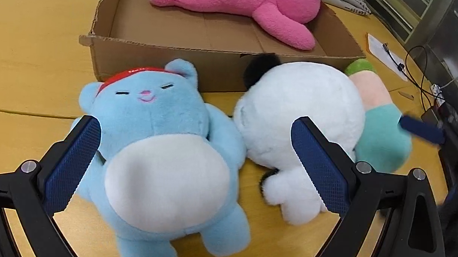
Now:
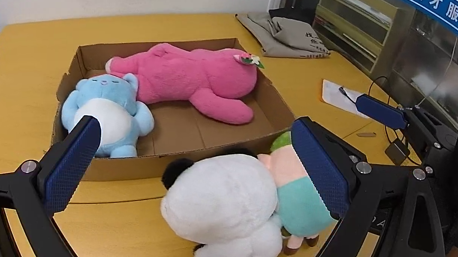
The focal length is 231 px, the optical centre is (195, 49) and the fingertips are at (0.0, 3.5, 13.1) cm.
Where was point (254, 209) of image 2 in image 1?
[354, 123]
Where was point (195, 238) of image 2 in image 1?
[275, 155]
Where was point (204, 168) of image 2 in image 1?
[300, 66]
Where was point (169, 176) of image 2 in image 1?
[252, 73]
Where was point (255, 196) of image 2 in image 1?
[355, 106]
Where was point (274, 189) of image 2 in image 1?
[363, 108]
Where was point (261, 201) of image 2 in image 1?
[358, 116]
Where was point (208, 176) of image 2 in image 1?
[307, 73]
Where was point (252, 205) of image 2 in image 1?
[352, 116]
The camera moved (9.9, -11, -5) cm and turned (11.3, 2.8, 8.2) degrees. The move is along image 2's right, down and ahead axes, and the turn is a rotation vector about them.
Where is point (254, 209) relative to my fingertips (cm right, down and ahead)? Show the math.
Match in image 1: (354, 123)
Lens distortion: too large to triangulate
Estimated depth ≈ 23.1 cm
Right of the camera ≈ 7.4 cm
Down from the camera ≈ 20.0 cm
From the fingertips = (right, down, depth) - fingertips = (7.4, 20.0, 23.1) - (0.0, 3.5, 13.1) = (7.4, 16.5, 10.0) cm
If I closed now, would that point be between the fingertips? no
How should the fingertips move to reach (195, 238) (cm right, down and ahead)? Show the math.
Match in image 1: (275, 155)
Lens distortion: too large to triangulate
Estimated depth ≈ 23.2 cm
Right of the camera ≈ 0.0 cm
Down from the camera ≈ 25.3 cm
From the fingertips = (right, down, depth) - fingertips = (0.0, 25.3, 23.2) - (0.0, 3.5, 13.1) = (0.0, 21.8, 10.1) cm
If I closed now, would that point be between the fingertips? no
